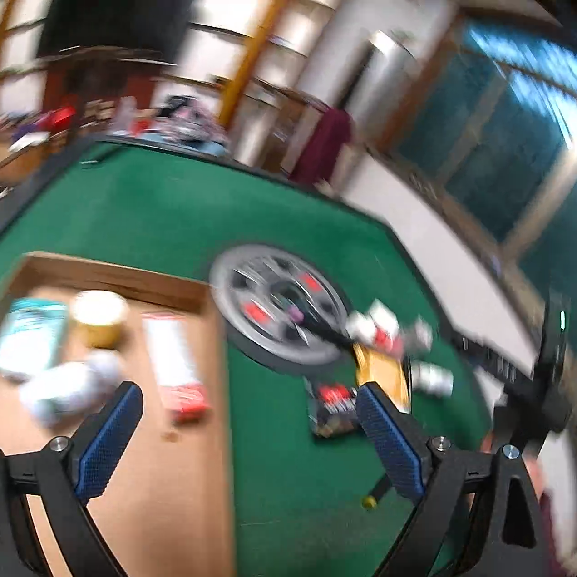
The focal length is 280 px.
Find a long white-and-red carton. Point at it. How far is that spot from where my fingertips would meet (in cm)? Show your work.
Where the fingertips would meet: at (249, 378), depth ~ 13.1 cm
Long white-and-red carton: at (176, 363), depth ~ 21.2 cm
Ahead = object depth - fingertip depth = 21.2 - 13.1 = 8.1 cm
Right of the fingertips ~ -5.7 cm
Down from the fingertips ~ 1.1 cm
Total distance = sqrt(ahead**2 + right**2 + down**2) = sqrt(8.1**2 + (-5.7)**2 + 1.1**2) = 10.0 cm
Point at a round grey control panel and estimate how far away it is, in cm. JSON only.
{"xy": [278, 308], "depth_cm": 34.4}
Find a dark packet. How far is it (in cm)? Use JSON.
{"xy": [332, 404], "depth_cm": 24.5}
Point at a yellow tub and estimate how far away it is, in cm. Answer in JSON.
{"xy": [101, 315], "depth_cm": 20.5}
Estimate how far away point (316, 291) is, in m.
0.40
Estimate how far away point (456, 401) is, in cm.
36.0
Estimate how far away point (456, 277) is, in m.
1.09
